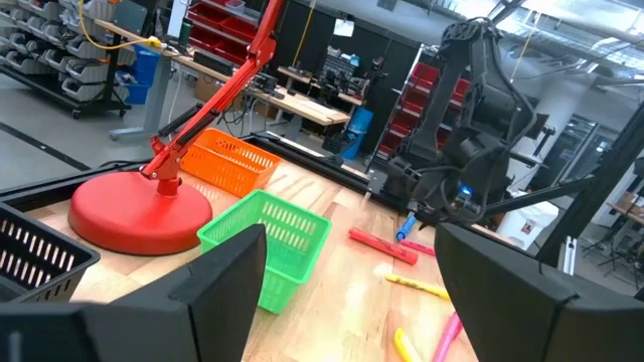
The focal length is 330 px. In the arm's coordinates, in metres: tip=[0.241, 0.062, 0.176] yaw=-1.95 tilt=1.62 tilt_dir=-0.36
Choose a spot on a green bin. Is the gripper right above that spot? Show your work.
Green bin: at (298, 229)
Spot straight below the gripper: below the picture
Error right in the picture ≈ 0.007 m
Error up in the picture ≈ 0.304 m
Picture right, in the arm's axes = (cos(yaw), sin(yaw)) = (cos(-1.95), sin(-1.95)) = (-0.370, -0.929)
Picture up, in the arm's axes = (-sin(yaw), cos(yaw)) = (0.929, -0.370)
Move = error right × picture right + error up × picture up = 0.007 × (-0.370, -0.929) + 0.304 × (0.929, -0.370) = (0.280, -0.119) m
Goal = tip + move = (0.241, 0.062) + (0.280, -0.119) = (0.521, -0.057) m
Length of the move = √(0.280² + (-0.119)²) = 0.304 m
Lined up (within 0.02 m)? 0.304 ≥ 0.02, so no
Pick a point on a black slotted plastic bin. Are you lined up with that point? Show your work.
Black slotted plastic bin: at (45, 260)
Spot straight below the gripper: below the picture
Error right in the picture ≈ -0.181 m
Error up in the picture ≈ 0.121 m
Picture right, in the arm's axes = (cos(yaw), sin(yaw)) = (cos(-1.95), sin(-1.95)) = (-0.370, -0.929)
Picture up, in the arm's axes = (-sin(yaw), cos(yaw)) = (0.929, -0.370)
Move = error right × picture right + error up × picture up = -0.181 × (-0.370, -0.929) + 0.121 × (0.929, -0.370) = (0.179, 0.123) m
Goal = tip + move = (0.241, 0.062) + (0.179, 0.123) = (0.420, 0.185) m
Length of the move = √(0.179² + 0.123²) = 0.217 m
Lined up (within 0.02 m)? 0.217 ≥ 0.02, so no
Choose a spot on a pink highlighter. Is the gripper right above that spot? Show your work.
Pink highlighter: at (453, 330)
Spot straight below the gripper: below the picture
Error right in the picture ≈ 0.231 m
Error up in the picture ≈ 0.239 m
Picture right, in the arm's axes = (cos(yaw), sin(yaw)) = (cos(-1.95), sin(-1.95)) = (-0.370, -0.929)
Picture up, in the arm's axes = (-sin(yaw), cos(yaw)) = (0.929, -0.370)
Move = error right × picture right + error up × picture up = 0.231 × (-0.370, -0.929) + 0.239 × (0.929, -0.370) = (0.137, -0.303) m
Goal = tip + move = (0.241, 0.062) + (0.137, -0.303) = (0.378, -0.241) m
Length of the move = √(0.137² + (-0.303)²) = 0.333 m
Lined up (within 0.02 m)? 0.333 ≥ 0.02, so no
